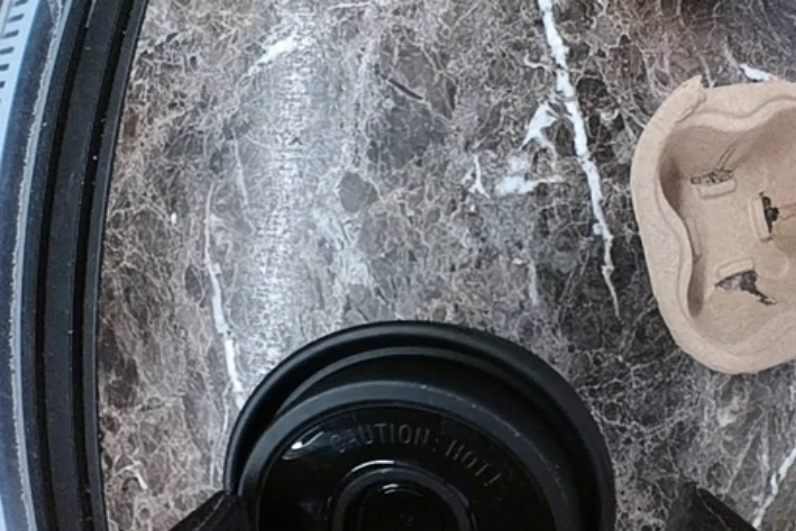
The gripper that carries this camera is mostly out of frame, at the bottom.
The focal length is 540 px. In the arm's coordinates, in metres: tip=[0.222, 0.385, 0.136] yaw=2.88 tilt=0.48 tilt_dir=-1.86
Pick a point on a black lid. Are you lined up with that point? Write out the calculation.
Black lid: at (420, 472)
Spot straight below the gripper: (461, 527)
Offset right in the image ≈ -0.007 m
Offset up in the image ≈ 0.014 m
Image right, in the arm's axes = (cos(yaw), sin(yaw)) = (cos(2.88), sin(2.88)) = (-0.966, 0.259)
Image up, in the arm's axes = (-sin(yaw), cos(yaw)) = (-0.259, -0.966)
Move = offset right × image right + offset up × image up = -0.007 × (-0.966, 0.259) + 0.014 × (-0.259, -0.966) = (0.003, -0.015) m
New position = tip + move = (0.222, 0.385) + (0.003, -0.015) = (0.225, 0.370) m
Length of the move = √(0.003² + (-0.015)²) = 0.015 m
Lined up (within 0.02 m)? 0.015 < 0.02, so yes
